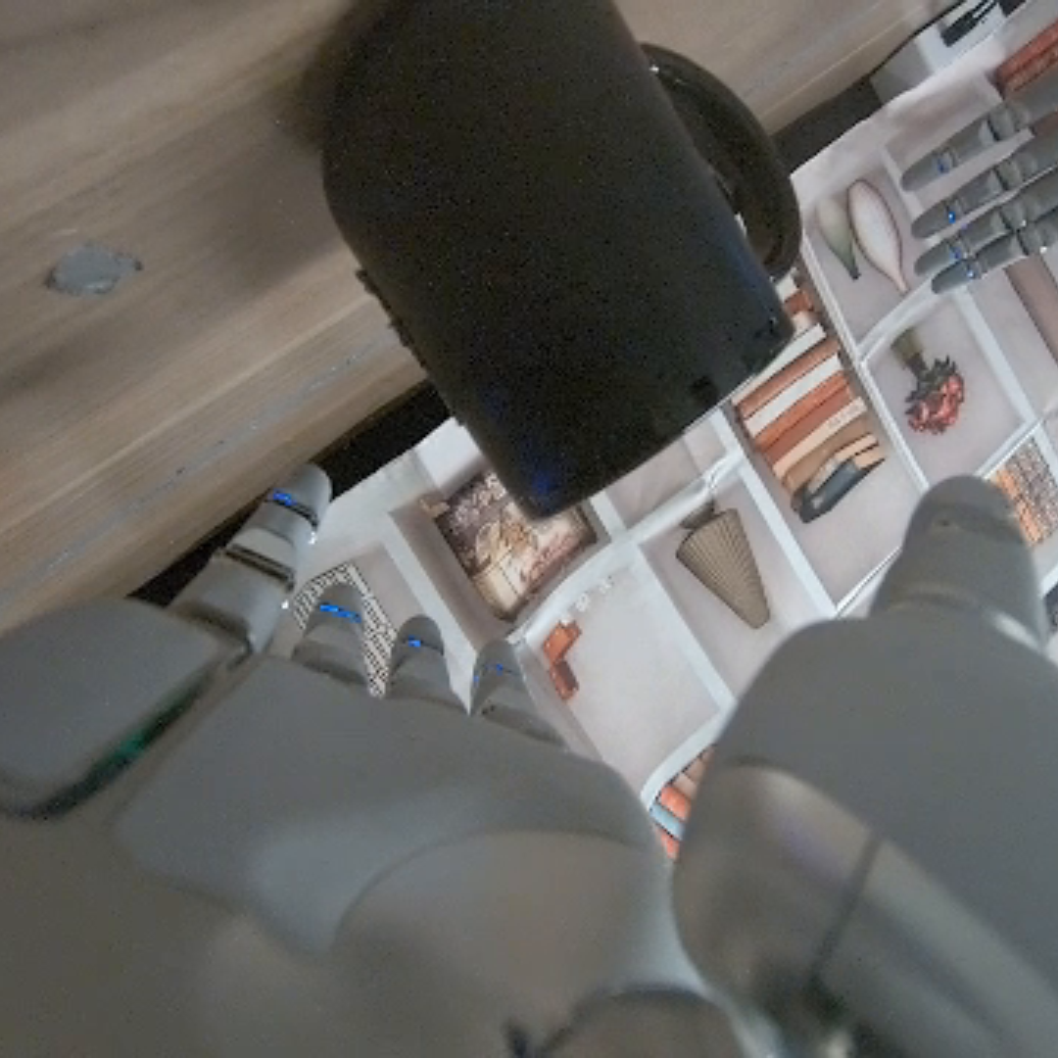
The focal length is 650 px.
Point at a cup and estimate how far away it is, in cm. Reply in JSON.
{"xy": [542, 251], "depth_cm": 14.8}
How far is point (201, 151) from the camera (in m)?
0.144
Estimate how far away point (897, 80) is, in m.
0.762
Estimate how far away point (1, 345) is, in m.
0.158
